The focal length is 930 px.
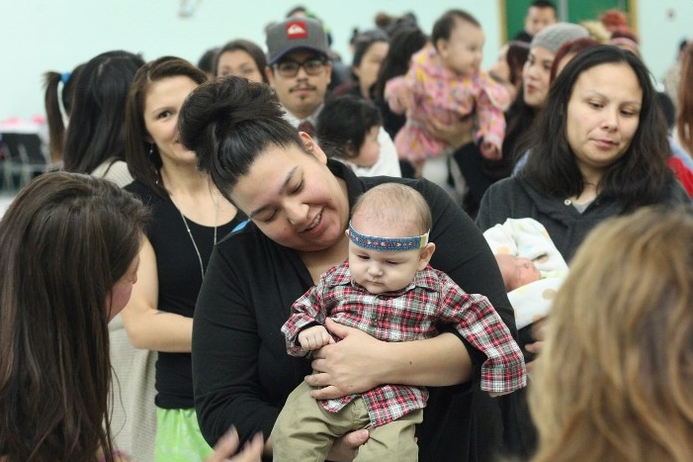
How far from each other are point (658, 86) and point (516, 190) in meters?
1.31

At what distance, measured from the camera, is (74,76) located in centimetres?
362

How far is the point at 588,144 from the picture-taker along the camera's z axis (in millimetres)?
2863

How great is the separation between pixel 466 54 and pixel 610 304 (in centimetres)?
367

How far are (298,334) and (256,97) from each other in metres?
0.57

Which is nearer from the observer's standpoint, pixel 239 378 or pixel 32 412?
pixel 32 412

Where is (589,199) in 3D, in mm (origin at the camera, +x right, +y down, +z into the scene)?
(751, -98, 2872)

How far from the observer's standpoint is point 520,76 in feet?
18.8

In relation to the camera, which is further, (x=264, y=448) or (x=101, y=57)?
(x=101, y=57)

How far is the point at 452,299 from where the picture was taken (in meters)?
1.97

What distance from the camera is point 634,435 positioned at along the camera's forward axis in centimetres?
105

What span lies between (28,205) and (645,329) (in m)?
1.18

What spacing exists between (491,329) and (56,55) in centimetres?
1397

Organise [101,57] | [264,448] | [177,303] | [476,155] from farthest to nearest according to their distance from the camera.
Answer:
[476,155] → [101,57] → [177,303] → [264,448]

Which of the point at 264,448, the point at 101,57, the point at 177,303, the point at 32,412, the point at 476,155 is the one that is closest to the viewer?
the point at 32,412

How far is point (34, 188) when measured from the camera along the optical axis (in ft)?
5.83

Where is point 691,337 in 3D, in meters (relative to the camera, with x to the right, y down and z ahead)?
(0.38, 0.12, 1.02)

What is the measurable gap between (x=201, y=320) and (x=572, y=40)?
290 cm

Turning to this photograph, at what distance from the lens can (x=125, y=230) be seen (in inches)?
72.6

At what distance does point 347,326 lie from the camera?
198 centimetres

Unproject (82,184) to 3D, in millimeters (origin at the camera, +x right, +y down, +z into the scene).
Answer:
(-514, -91, 1816)

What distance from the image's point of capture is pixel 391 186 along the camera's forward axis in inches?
79.9

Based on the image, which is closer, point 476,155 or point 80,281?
point 80,281
